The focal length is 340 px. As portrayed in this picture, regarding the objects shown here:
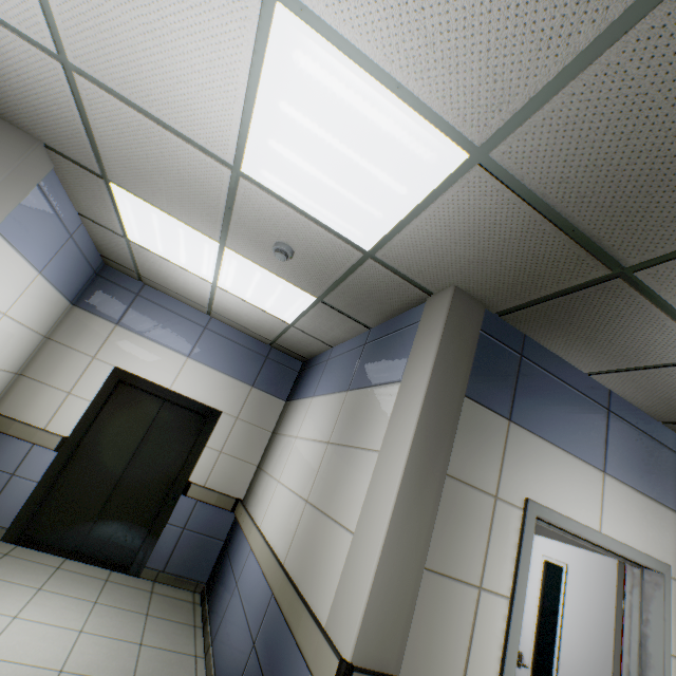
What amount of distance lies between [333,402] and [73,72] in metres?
2.96

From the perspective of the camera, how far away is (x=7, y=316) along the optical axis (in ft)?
10.8

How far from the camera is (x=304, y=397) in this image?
4.38 m

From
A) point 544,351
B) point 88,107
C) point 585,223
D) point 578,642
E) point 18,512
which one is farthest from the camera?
point 18,512

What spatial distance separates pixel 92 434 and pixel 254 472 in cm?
211

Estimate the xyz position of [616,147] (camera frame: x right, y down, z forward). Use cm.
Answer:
(104, -71, 126)

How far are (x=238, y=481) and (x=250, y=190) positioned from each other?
3.98 metres

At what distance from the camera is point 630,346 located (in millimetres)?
2230

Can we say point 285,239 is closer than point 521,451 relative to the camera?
No

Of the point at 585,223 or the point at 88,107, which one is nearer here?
the point at 585,223

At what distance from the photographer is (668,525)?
2723 mm

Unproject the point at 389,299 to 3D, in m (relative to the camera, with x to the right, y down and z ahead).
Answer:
(0.42, -0.32, 2.79)

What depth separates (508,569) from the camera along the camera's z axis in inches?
80.0

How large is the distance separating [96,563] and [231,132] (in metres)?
4.85

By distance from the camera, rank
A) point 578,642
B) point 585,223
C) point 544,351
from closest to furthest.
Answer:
point 585,223 → point 544,351 → point 578,642

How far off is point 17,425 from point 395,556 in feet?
14.9

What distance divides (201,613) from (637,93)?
541cm

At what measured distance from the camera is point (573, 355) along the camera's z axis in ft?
8.38

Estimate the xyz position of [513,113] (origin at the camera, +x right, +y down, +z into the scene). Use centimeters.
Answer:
(67, -85, 128)

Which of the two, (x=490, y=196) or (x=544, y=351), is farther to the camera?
(x=544, y=351)

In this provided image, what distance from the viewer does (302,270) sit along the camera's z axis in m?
2.89

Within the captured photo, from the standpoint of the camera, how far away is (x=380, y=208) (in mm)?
1946

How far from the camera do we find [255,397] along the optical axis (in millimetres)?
5066
